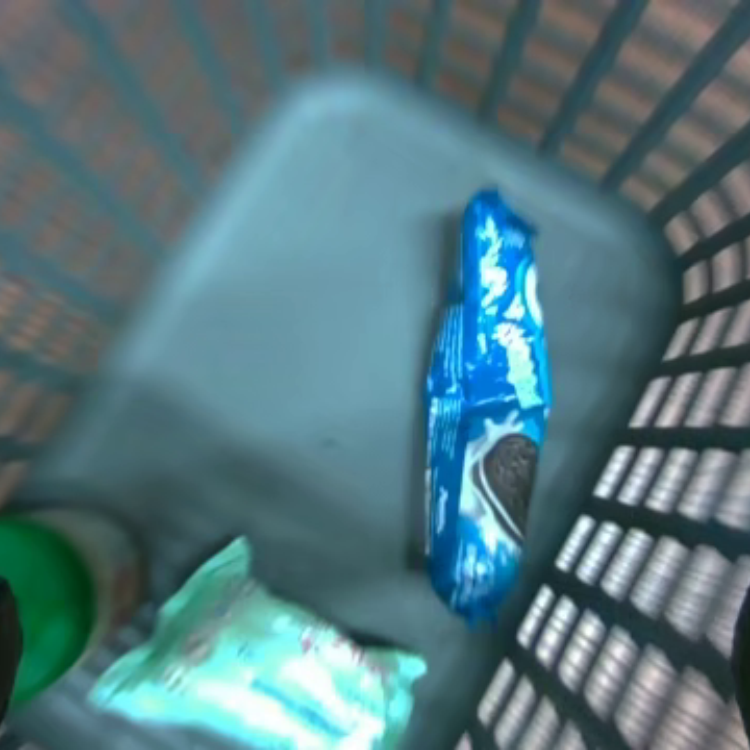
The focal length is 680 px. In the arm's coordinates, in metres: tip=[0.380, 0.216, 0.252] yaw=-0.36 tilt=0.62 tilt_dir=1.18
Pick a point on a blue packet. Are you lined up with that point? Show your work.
Blue packet: pixel (486, 384)
Where the gripper would land if it went straight down: (351, 525)
Offset right in the picture ≈ 0.058 m
Offset up in the picture ≈ 0.064 m
Picture right, in the arm's axes = (cos(yaw), sin(yaw)) = (cos(-0.36), sin(-0.36)) = (0.936, -0.352)
Picture up, in the arm's axes = (-sin(yaw), cos(yaw)) = (0.352, 0.936)
Move = offset right × picture right + offset up × picture up = 0.058 × (0.936, -0.352) + 0.064 × (0.352, 0.936) = (0.077, 0.039) m
New position = tip + move = (0.380, 0.216) + (0.077, 0.039) = (0.457, 0.255) m
Length of the move = √(0.077² + 0.039²) = 0.086 m
Lined up (within 0.02 m)? 0.086 ≥ 0.02, so no
